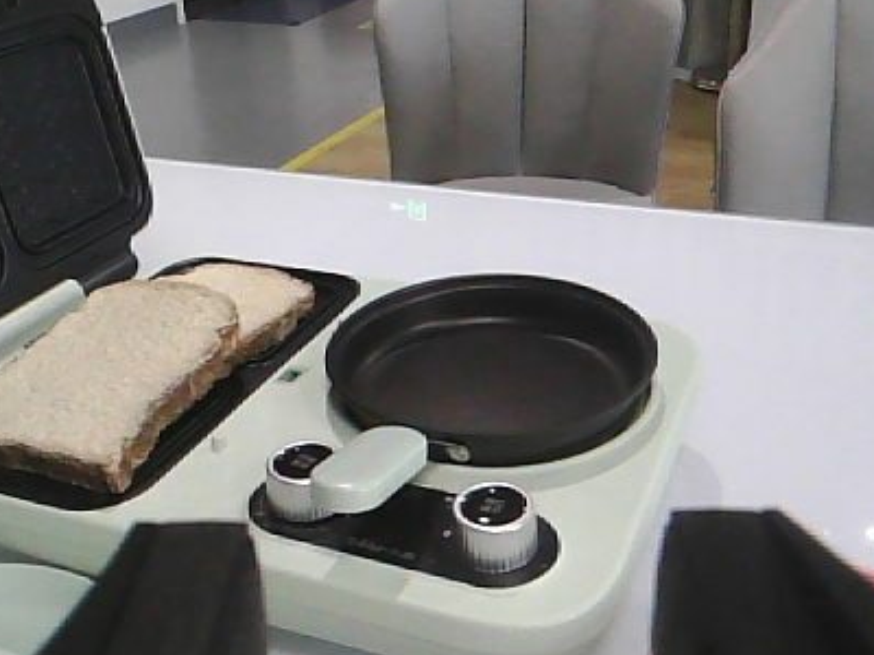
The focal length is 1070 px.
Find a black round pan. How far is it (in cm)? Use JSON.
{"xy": [510, 367], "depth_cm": 55.7}
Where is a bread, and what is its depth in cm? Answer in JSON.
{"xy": [77, 411], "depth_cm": 49.3}
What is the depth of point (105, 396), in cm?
49.9
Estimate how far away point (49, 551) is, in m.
0.48
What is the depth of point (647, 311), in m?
0.73
